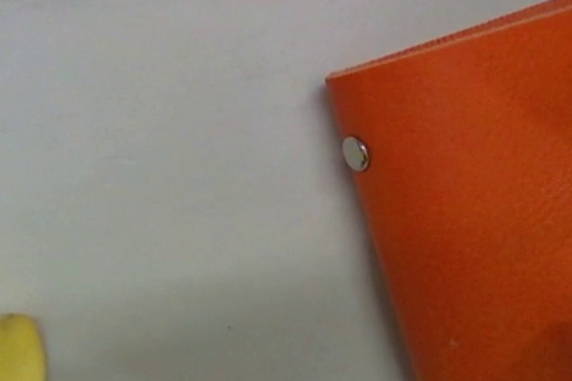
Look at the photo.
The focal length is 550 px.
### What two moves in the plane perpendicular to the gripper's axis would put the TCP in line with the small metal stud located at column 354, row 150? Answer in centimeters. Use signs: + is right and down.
[0.7, -2.9]

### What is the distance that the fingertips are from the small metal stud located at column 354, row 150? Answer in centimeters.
3.3

